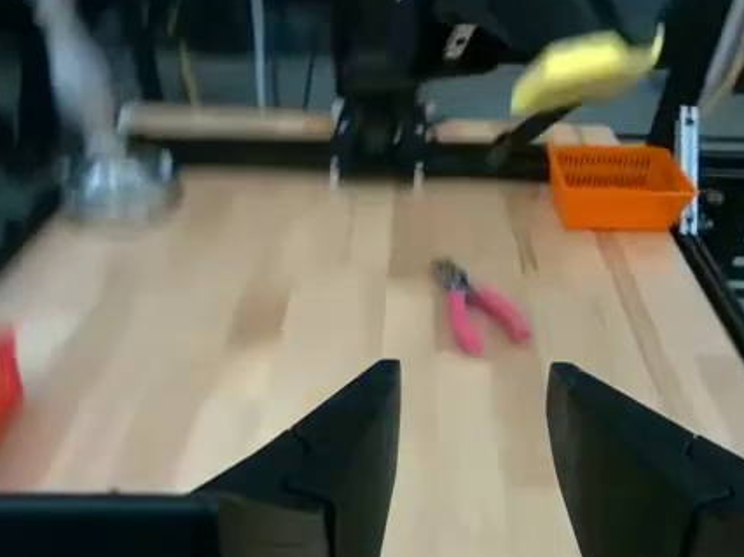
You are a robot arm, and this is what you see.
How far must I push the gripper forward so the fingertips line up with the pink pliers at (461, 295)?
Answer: about 0.418 meters
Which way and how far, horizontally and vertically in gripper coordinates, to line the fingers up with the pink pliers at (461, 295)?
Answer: right: 0.030 meters; down: 0.140 meters
